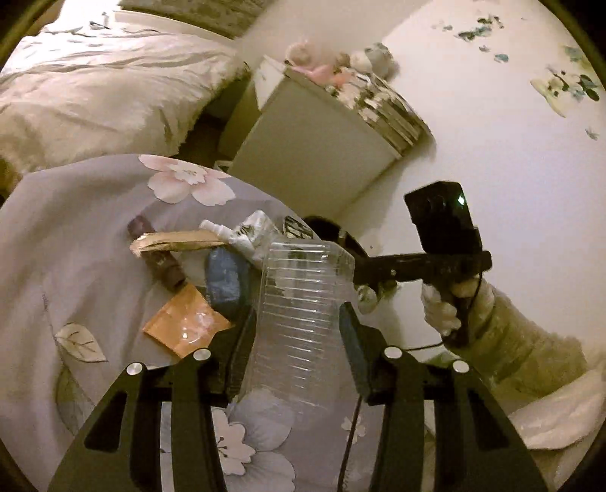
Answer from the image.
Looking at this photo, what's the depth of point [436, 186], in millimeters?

217 millimeters

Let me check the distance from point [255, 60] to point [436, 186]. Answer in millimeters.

1834 millimeters

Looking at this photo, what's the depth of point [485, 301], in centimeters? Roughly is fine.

22 centimeters

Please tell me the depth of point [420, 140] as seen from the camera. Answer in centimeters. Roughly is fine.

83 centimeters

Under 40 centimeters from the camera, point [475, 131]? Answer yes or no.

no

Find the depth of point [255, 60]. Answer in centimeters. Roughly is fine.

131 centimeters

